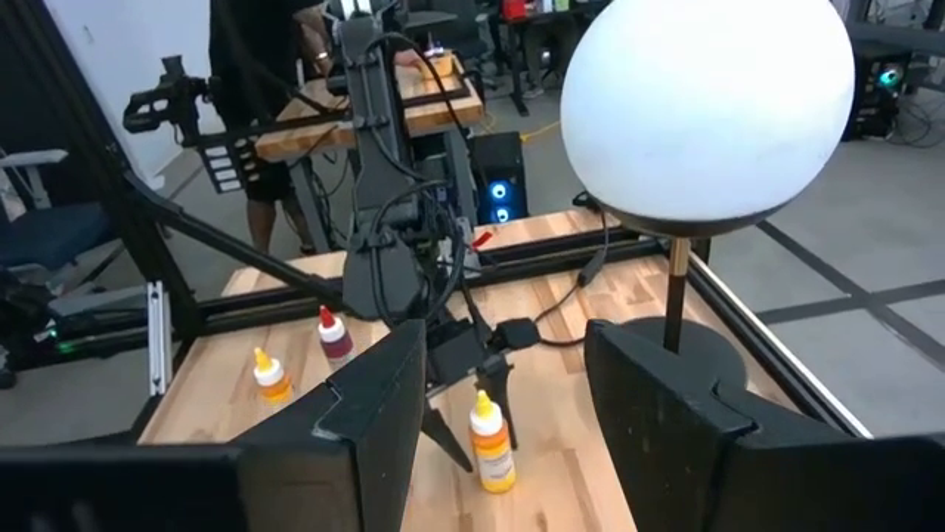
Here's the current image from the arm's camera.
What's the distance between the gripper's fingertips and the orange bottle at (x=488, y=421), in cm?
32.1 cm
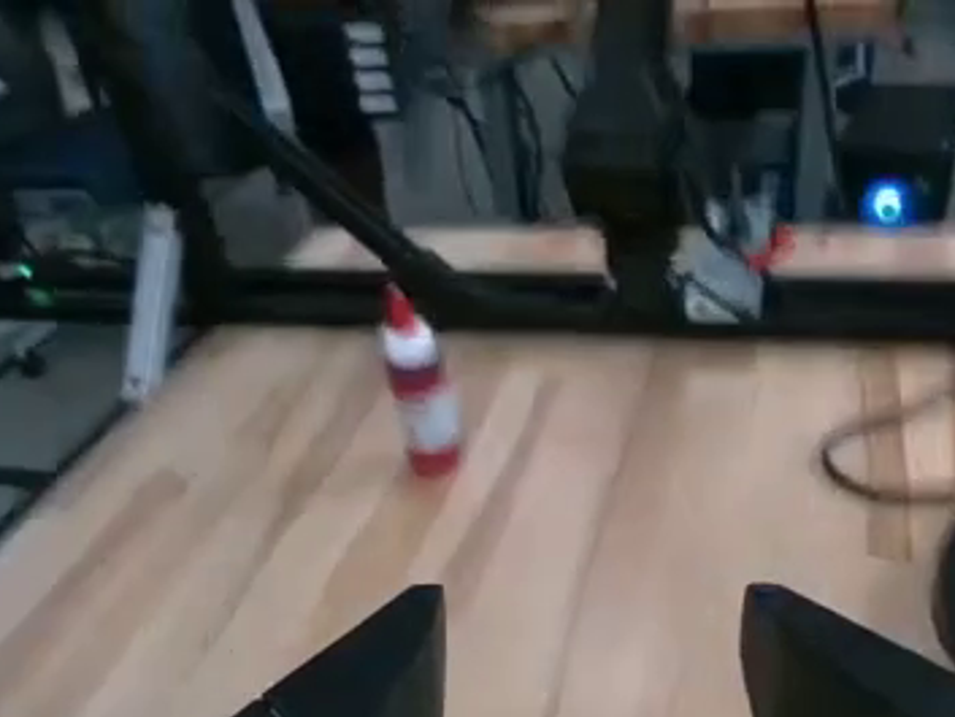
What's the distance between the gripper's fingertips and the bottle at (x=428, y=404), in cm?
42.5 cm
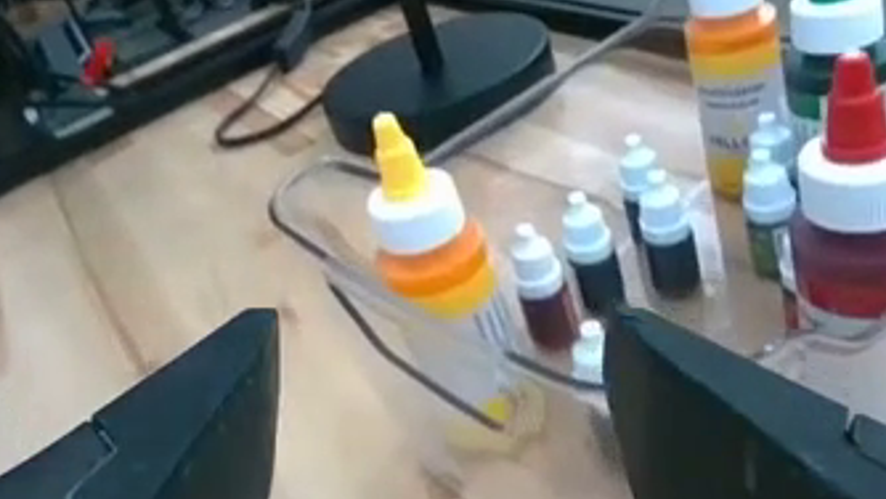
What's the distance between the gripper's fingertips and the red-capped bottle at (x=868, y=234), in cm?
14.7 cm
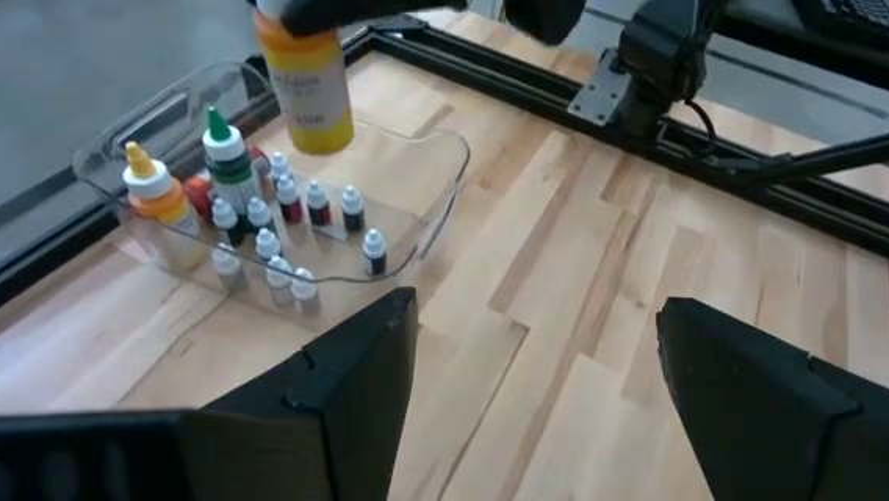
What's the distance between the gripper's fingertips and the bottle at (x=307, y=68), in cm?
18.4 cm
